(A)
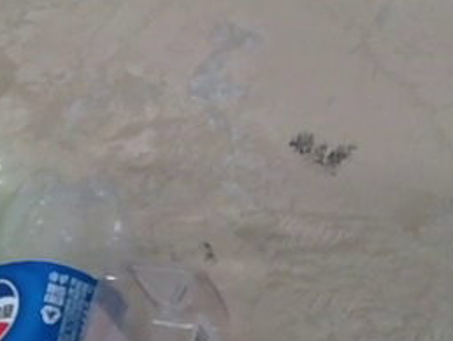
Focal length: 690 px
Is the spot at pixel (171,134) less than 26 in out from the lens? Yep.
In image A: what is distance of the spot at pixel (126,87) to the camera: About 15.1 in.
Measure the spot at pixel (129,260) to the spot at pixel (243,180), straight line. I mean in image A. About 2.6 in.
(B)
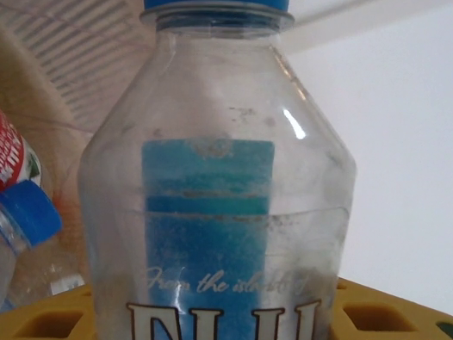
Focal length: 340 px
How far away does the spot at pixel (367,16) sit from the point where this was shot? About 11.8 in.
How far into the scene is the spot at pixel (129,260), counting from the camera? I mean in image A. About 12.7 in.
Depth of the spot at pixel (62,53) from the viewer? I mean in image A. About 16.1 in.
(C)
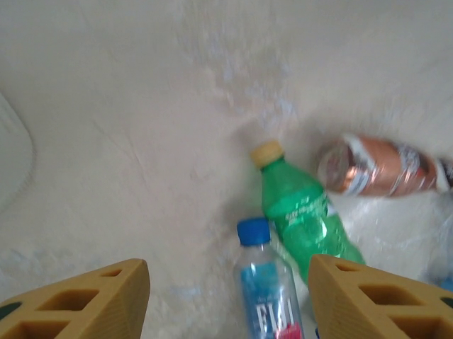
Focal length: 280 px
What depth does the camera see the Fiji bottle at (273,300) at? About 9.4 in.
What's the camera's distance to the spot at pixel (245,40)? About 11.7 in.
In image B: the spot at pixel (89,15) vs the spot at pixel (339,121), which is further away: The spot at pixel (339,121).
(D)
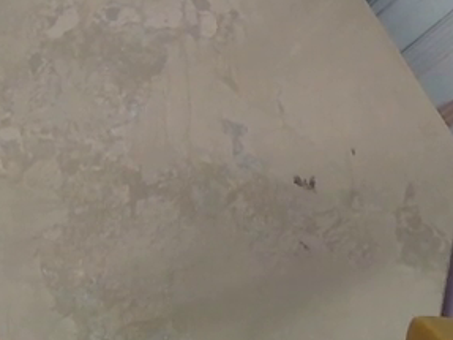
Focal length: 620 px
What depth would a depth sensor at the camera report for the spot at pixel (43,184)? About 18.9 in.
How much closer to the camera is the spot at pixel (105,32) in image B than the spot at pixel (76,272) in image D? 11.2 in.
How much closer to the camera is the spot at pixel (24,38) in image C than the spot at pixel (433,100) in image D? 26.3 in.
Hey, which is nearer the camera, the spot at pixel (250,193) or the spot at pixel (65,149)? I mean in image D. The spot at pixel (65,149).
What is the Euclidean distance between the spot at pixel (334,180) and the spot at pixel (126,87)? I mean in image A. About 5.1 in.
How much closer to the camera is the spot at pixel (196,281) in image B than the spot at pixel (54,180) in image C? 9.0 in.
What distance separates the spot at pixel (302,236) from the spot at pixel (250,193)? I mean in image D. About 2.6 in.
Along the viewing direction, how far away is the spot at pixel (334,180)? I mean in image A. About 13.0 in.
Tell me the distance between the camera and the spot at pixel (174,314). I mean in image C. About 11.4 in.
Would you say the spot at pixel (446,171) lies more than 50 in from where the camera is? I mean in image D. Nope.
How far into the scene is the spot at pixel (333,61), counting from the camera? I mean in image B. About 13.0 in.
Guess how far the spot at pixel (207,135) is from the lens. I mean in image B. About 2.1 in.
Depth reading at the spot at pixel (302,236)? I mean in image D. About 24.0 in.
